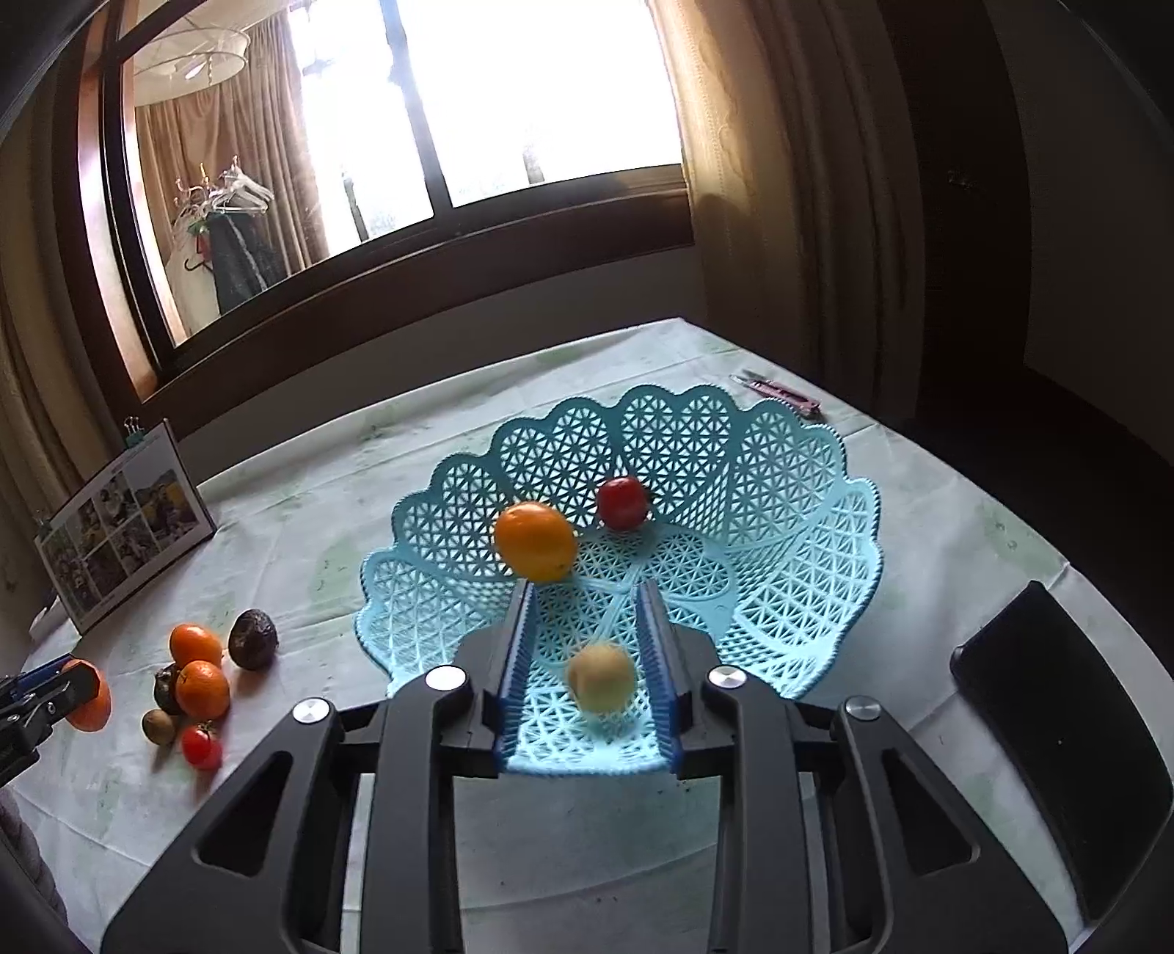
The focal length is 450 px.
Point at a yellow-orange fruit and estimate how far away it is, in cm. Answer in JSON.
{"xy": [534, 541], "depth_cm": 21.2}
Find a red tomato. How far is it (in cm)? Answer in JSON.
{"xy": [623, 501], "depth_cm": 23.3}
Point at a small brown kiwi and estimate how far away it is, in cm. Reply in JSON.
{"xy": [602, 676], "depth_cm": 14.1}
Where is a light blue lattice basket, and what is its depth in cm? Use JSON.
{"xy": [770, 514], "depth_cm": 20.3}
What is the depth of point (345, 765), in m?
0.061
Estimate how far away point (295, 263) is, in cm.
165.6
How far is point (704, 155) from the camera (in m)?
0.638
